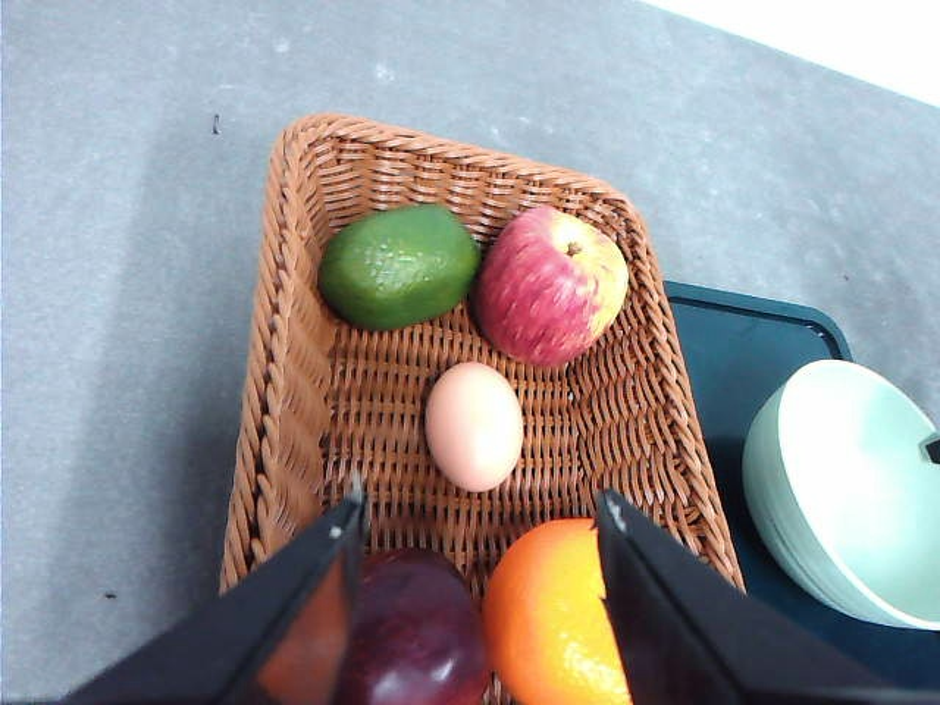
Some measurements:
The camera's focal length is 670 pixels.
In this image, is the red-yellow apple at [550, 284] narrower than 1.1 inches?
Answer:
No
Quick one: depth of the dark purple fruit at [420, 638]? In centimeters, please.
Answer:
About 20.9 centimeters from the camera.
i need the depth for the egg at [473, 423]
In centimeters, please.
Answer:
Approximately 28.2 centimeters.
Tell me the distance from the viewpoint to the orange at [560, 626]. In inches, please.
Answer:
Maybe 9.1 inches.
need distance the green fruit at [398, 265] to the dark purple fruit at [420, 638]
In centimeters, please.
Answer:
Somewhere around 15.2 centimeters.
